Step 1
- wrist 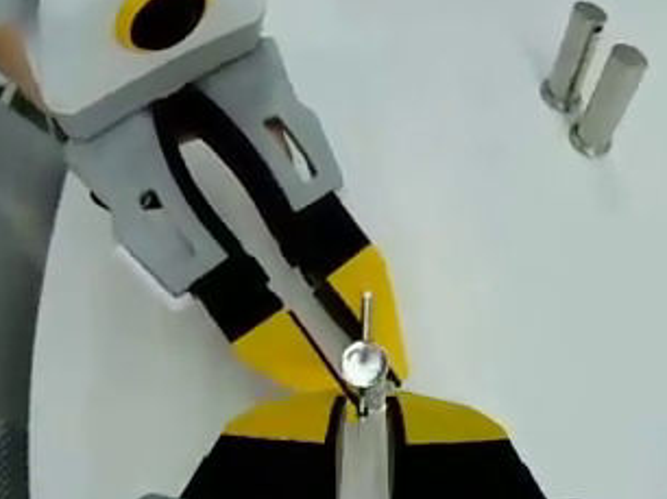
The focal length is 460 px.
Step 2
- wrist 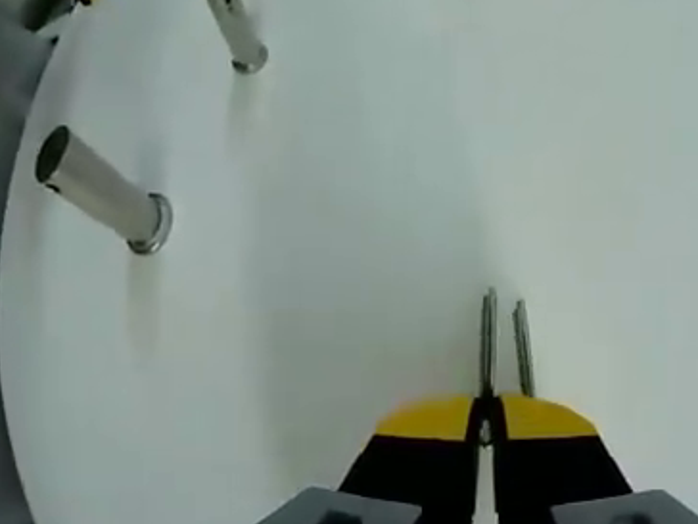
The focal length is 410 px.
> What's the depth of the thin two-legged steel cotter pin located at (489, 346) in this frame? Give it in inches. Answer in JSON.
{"answer_in": 4.9}
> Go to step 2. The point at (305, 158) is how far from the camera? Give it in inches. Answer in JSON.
{"answer_in": 6.1}
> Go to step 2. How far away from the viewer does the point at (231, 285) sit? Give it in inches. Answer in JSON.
{"answer_in": 5.9}
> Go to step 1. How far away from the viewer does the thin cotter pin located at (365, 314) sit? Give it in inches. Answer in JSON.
{"answer_in": 5.7}
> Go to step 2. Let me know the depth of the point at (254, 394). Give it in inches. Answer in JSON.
{"answer_in": 5.4}
